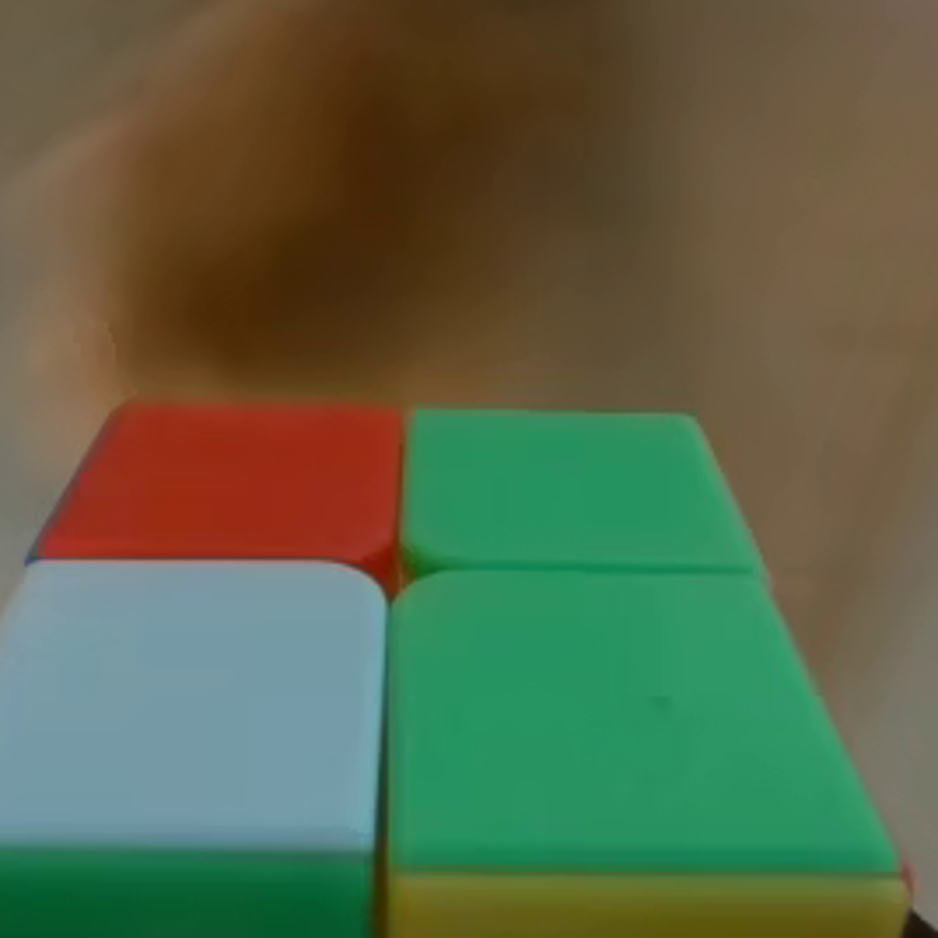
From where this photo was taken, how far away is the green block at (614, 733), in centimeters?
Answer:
Approximately 6.1 centimeters.
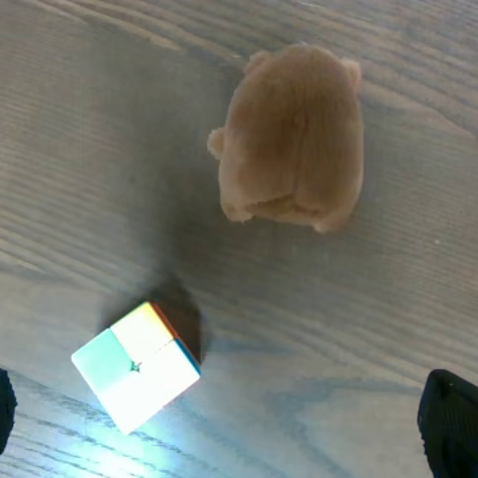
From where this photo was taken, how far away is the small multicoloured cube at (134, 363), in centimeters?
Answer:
Approximately 22.3 centimeters.
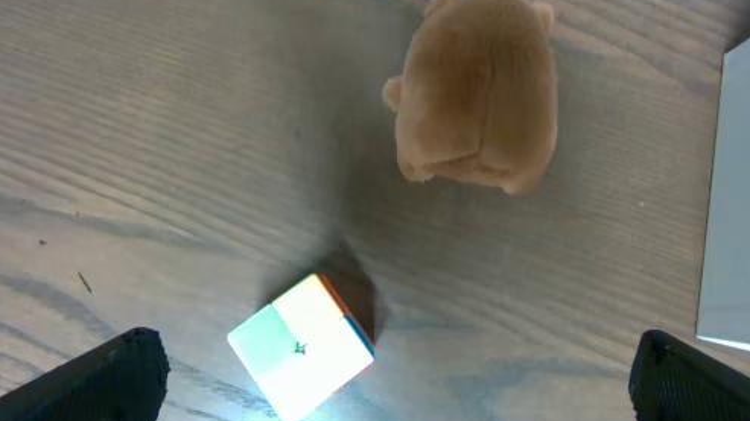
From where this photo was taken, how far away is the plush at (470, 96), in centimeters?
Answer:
Approximately 23.0 centimeters.
